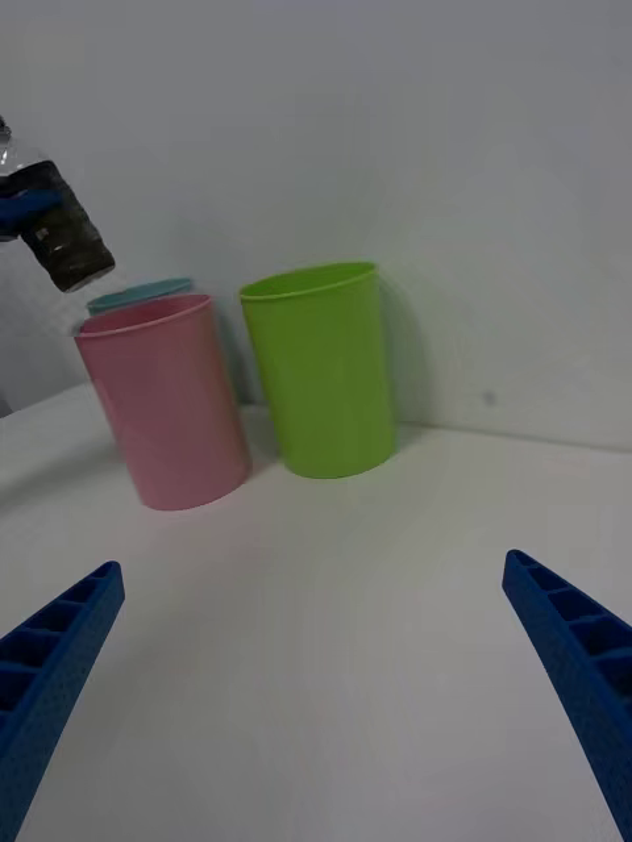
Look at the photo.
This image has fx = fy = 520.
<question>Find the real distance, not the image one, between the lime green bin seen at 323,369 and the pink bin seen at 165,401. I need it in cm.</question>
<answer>16.9 cm</answer>
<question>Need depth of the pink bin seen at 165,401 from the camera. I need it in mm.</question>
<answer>544 mm</answer>
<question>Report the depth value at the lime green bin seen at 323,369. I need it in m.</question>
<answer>0.529 m</answer>
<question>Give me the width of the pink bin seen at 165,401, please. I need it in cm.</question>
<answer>14.1 cm</answer>
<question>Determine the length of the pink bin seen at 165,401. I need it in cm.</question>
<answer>26.7 cm</answer>
